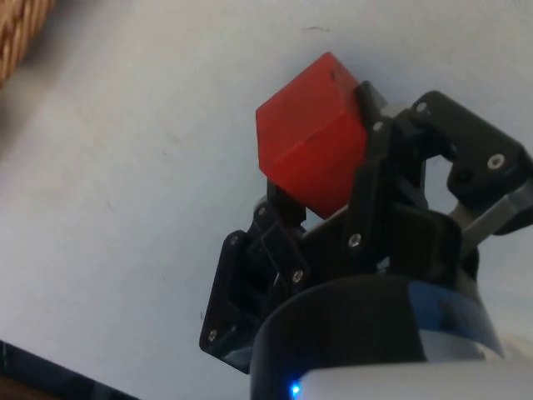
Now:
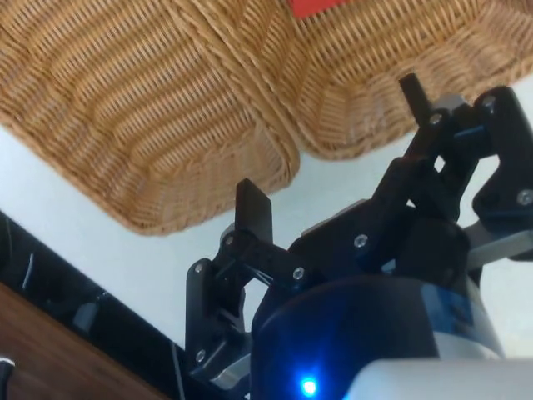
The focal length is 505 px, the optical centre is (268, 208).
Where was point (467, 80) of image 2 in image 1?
out of view
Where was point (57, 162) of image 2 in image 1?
out of view
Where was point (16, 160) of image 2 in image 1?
out of view
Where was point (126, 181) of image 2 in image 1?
out of view
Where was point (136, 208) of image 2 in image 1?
out of view
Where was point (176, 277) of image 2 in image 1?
[24, 300]
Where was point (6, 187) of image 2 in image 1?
out of view
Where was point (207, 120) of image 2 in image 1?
out of view
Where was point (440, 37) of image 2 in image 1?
out of view
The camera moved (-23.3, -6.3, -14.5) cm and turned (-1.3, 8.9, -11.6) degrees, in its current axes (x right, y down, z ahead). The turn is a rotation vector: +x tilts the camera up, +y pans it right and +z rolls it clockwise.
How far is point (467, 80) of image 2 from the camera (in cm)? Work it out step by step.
In image 1: out of view, so can't triangulate
Depth ≈ 34.8 cm
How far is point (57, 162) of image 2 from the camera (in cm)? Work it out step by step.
In image 1: out of view, so can't triangulate
Depth ≈ 43.5 cm
